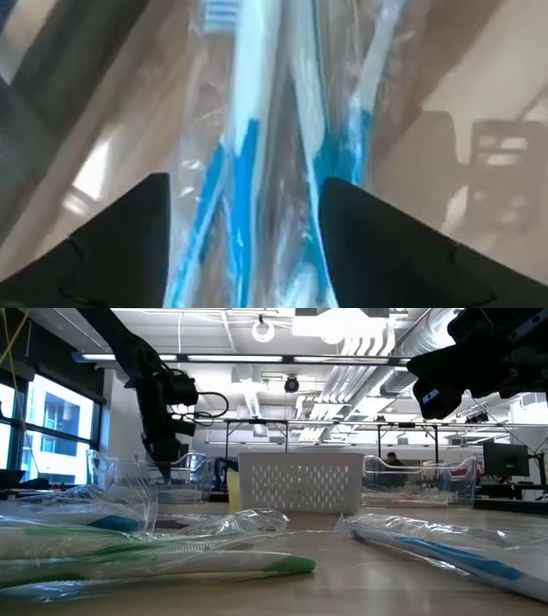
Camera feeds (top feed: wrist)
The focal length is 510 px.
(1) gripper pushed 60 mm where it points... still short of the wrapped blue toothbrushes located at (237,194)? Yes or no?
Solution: No.
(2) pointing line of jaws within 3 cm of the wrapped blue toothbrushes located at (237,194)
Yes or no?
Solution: Yes.
